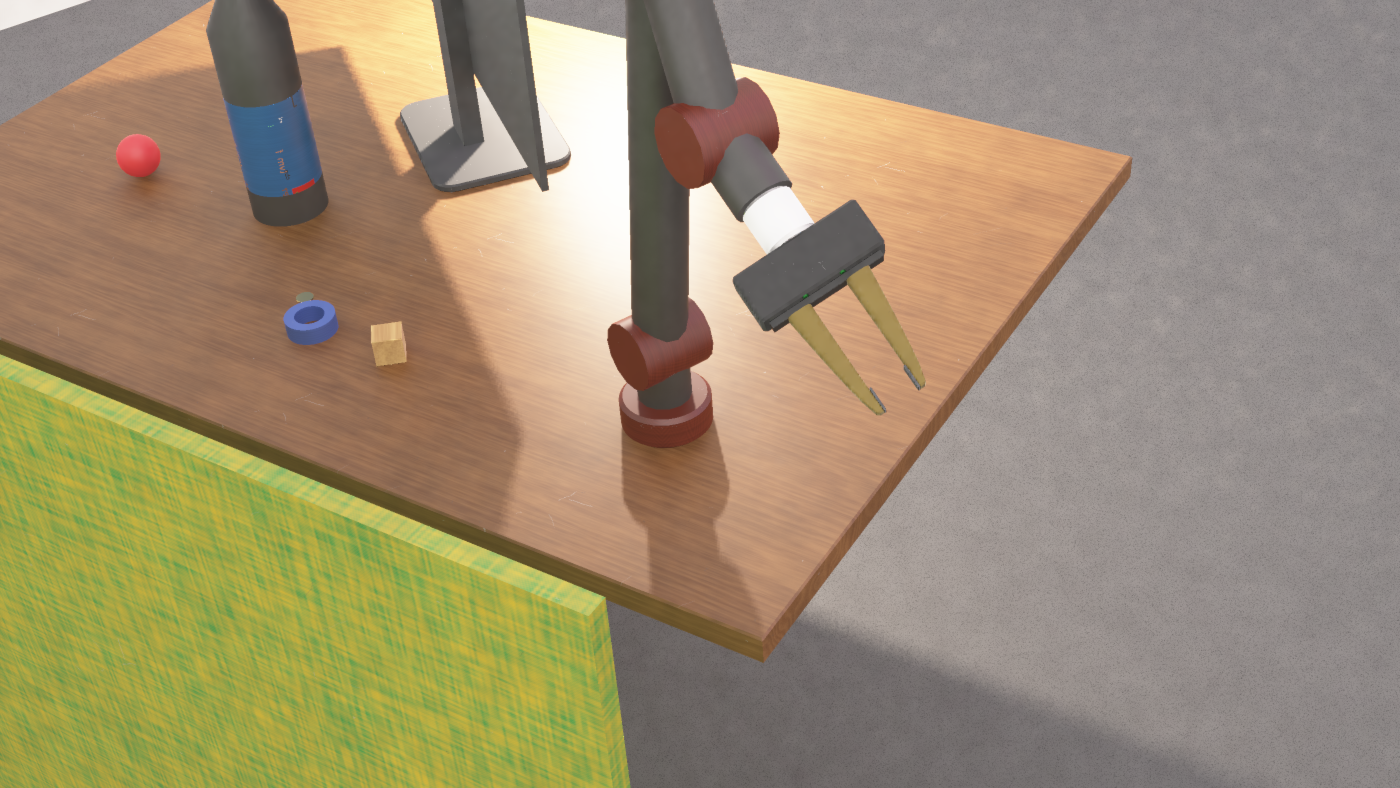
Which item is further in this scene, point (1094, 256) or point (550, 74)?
point (1094, 256)

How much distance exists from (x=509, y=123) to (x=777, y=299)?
0.69 m

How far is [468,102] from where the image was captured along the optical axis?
2090mm

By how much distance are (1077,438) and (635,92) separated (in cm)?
156.3

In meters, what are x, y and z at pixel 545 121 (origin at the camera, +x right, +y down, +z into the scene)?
(-0.189, -0.333, 2.157)

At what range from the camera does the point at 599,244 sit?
1.96 meters

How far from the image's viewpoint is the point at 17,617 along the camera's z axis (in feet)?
5.53

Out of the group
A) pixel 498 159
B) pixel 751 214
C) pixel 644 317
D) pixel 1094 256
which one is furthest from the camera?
pixel 1094 256

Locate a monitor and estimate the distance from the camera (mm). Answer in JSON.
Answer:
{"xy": [473, 130], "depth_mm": 2114}

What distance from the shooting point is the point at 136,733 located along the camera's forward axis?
1.69m

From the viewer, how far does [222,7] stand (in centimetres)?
187.7

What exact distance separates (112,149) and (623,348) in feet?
2.96

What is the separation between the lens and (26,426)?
1.45m

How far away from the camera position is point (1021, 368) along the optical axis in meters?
2.96

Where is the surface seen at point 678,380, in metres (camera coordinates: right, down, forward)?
(-0.020, -0.013, 1.648)

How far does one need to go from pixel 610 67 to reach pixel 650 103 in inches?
34.29

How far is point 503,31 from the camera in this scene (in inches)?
72.17

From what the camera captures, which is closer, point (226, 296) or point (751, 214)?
point (751, 214)
